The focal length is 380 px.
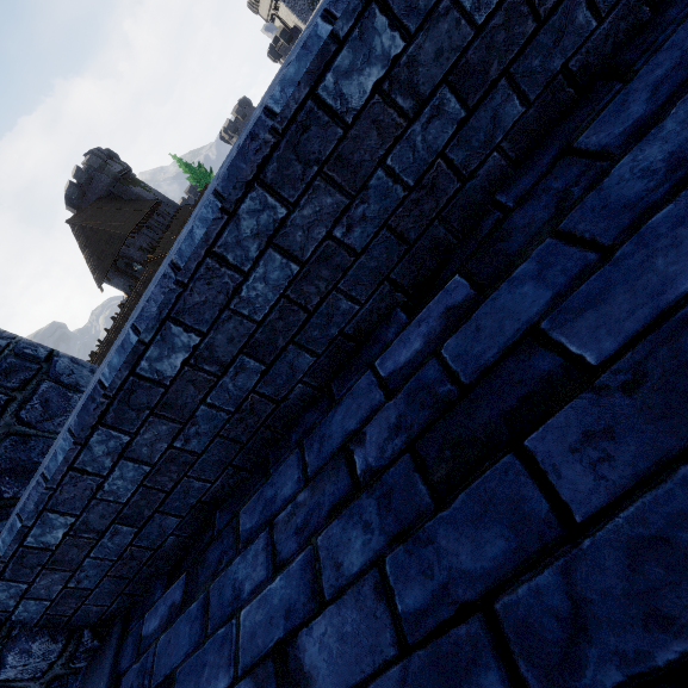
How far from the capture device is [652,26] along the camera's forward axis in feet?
4.85

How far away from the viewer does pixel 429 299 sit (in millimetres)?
1831

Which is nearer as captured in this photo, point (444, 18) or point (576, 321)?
point (576, 321)

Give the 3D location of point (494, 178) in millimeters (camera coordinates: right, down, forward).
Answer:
(696, -766, 1748)

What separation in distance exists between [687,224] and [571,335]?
0.42 metres

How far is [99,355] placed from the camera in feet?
125

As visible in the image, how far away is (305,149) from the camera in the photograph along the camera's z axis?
5.03 ft

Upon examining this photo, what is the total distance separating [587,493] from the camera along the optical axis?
3.14 feet

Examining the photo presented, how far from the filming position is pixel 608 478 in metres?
0.93

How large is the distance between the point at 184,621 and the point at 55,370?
156 inches

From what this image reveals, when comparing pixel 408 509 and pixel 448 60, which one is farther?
pixel 448 60

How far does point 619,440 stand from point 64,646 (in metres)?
4.01

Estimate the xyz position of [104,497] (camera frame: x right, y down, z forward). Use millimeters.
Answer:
(-1430, 920, 2321)

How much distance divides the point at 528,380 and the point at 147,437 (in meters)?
1.96

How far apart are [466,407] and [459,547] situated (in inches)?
18.4

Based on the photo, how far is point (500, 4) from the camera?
4.60ft

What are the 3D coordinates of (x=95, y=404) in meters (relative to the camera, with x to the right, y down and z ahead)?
(-1.25, 0.31, 1.97)

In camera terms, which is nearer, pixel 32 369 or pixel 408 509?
pixel 408 509

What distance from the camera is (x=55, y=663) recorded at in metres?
2.99

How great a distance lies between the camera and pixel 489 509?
1121mm

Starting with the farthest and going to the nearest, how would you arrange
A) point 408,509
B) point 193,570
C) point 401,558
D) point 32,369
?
point 32,369 > point 193,570 > point 408,509 > point 401,558

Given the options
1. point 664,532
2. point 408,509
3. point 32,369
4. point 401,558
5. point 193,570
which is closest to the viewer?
point 664,532

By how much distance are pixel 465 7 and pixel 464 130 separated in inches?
15.7
